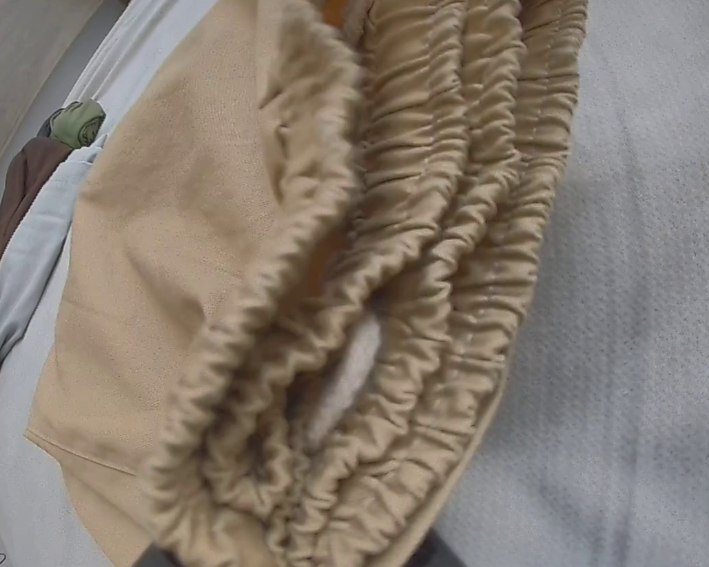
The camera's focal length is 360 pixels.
what is distance of the spot at (x=5, y=233) to the camera
Give it in mm. Just the number.
350
What's the range from the camera to the spot at (x=170, y=38)? Give it in mm. Just the number.
332
Does the spot at (x=5, y=356) fall at a range of less than 100 mm from the camera?
no
please estimate depth for the spot at (x=28, y=306)
Give it in mm. Just the number.
303
Okay, the spot at (x=91, y=150) versus the spot at (x=29, y=457): which one's closer to the camera?
spot at (x=29, y=457)
Under 100 mm from the camera, the spot at (x=558, y=384)?
yes
Measure how far the spot at (x=5, y=356) and the spot at (x=91, y=150) are from each other. Give it in mm. Just the number.
295
